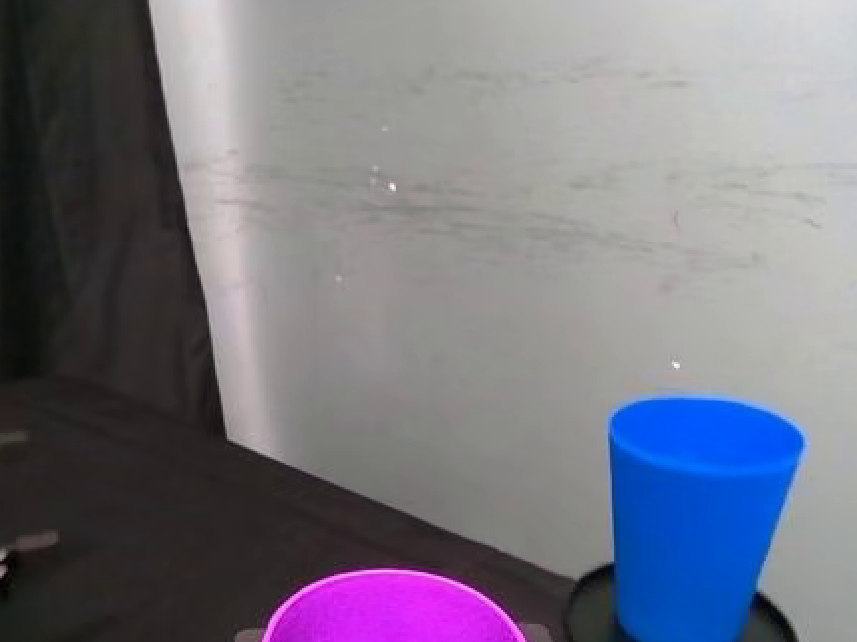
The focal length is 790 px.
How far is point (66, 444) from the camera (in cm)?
71.1
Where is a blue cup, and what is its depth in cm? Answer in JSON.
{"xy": [681, 480], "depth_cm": 25.1}
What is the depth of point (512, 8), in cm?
69.4
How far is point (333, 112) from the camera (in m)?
0.869
